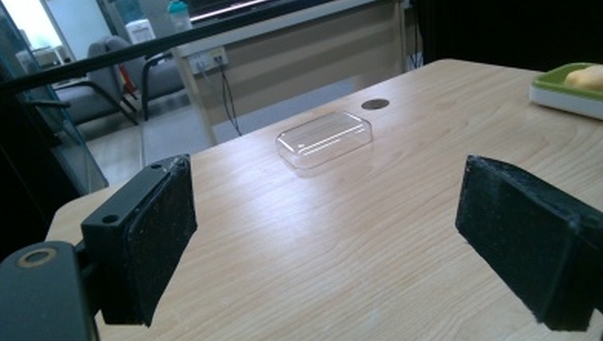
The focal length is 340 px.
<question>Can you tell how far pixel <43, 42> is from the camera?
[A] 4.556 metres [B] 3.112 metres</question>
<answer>[B]</answer>
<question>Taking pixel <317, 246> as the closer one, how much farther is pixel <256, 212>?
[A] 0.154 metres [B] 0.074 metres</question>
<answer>[B]</answer>
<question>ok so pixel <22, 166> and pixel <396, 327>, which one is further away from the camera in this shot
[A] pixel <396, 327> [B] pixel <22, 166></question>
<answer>[B]</answer>
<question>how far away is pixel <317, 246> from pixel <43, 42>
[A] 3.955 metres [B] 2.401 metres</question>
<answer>[A]</answer>
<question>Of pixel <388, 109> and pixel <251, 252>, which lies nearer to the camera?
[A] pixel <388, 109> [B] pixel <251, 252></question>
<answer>[B]</answer>
